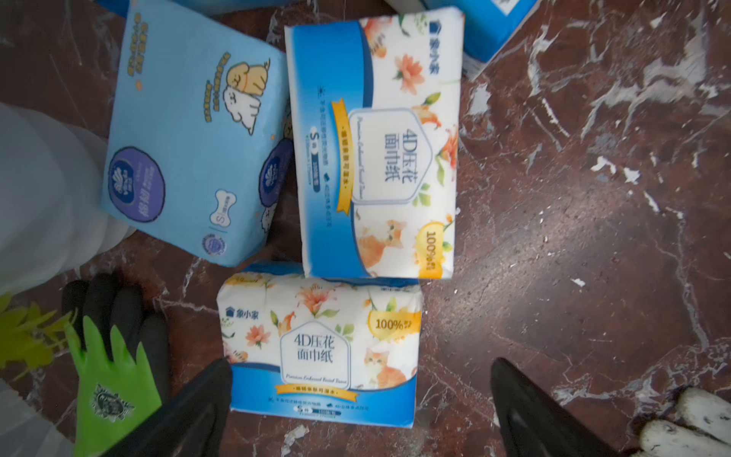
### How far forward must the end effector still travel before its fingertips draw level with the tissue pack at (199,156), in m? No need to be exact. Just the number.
0.10

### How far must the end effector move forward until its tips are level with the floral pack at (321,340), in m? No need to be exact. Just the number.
0.05

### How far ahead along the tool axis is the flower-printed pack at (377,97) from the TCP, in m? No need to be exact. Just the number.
0.08

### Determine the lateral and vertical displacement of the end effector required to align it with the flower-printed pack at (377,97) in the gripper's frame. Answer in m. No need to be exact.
0.01 right, 0.08 up

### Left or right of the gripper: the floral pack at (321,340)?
left

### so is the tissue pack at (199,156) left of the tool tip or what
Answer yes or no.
yes

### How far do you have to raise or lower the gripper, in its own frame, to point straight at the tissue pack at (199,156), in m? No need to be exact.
0.05 up

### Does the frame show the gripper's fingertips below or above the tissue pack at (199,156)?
below

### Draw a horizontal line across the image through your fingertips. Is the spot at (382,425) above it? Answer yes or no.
no

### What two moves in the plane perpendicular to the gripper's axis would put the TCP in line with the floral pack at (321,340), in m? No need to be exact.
0.03 left, 0.04 down

